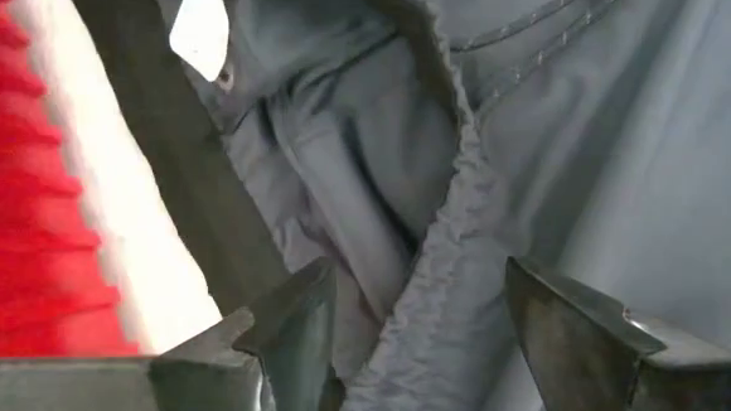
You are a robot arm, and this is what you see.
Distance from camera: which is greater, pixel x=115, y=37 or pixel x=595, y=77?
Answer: Pixel x=115, y=37
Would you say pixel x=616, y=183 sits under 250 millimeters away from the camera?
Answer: Yes
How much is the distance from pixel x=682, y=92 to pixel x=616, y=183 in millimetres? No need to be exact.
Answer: 52 millimeters
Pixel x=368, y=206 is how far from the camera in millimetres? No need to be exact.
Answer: 207 millimeters
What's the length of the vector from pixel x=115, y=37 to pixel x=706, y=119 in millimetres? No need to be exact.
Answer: 313 millimeters
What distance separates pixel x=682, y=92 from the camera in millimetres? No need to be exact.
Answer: 181 millimeters
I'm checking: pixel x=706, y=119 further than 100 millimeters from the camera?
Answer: Yes
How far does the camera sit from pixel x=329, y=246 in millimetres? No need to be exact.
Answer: 209 millimeters
